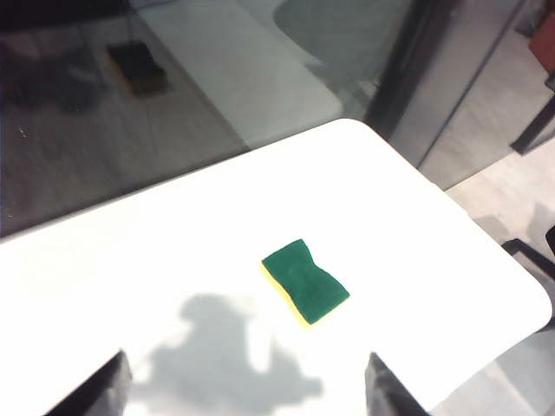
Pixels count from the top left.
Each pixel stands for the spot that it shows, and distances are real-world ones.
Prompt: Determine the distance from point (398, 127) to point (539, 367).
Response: 1025 mm or so.

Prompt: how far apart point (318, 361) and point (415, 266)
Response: approx 206 mm

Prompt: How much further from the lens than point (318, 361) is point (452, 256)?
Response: 132 mm farther.

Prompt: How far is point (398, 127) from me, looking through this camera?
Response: Point (398, 127) sits about 835 mm away.

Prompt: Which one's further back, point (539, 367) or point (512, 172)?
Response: Point (512, 172) lies farther out.

